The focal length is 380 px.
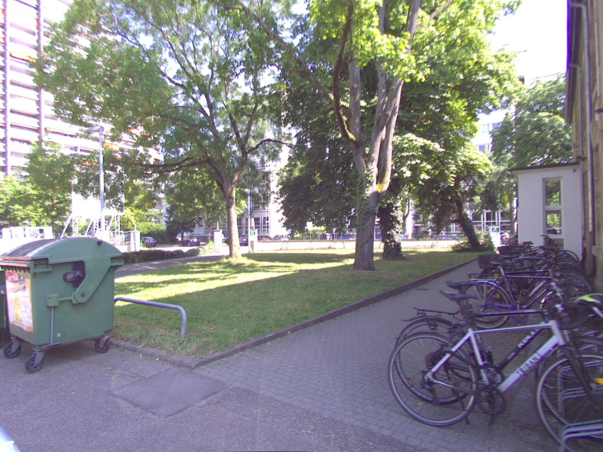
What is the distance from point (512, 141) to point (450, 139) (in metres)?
19.3

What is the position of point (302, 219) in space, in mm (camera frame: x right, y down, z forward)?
(57, -353, 22773)

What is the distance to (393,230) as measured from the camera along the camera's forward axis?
711 inches

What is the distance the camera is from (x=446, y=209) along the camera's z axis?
835 inches

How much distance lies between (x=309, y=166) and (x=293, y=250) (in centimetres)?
1079

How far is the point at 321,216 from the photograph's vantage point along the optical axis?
18546 mm

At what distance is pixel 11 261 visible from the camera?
400 centimetres

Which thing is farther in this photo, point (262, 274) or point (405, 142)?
point (405, 142)

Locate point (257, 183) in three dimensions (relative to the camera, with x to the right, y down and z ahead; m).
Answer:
(-2.80, -2.64, 23.94)

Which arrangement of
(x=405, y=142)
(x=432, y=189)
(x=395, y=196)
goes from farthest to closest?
(x=432, y=189) → (x=395, y=196) → (x=405, y=142)

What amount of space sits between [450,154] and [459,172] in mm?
1848

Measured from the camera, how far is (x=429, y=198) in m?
21.7

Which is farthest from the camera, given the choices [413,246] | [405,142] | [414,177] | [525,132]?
[525,132]

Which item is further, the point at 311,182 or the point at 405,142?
the point at 311,182

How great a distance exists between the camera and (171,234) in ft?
185

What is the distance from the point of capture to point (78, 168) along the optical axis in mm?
13125

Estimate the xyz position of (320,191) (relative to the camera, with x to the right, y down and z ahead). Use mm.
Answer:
(972, -1761, 19687)

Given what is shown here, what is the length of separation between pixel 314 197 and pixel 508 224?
45.3 metres

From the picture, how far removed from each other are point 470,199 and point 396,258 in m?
9.94

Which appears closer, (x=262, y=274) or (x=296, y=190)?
(x=262, y=274)

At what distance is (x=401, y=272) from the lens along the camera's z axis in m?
11.7

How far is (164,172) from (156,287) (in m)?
9.45

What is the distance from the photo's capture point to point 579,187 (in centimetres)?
1456
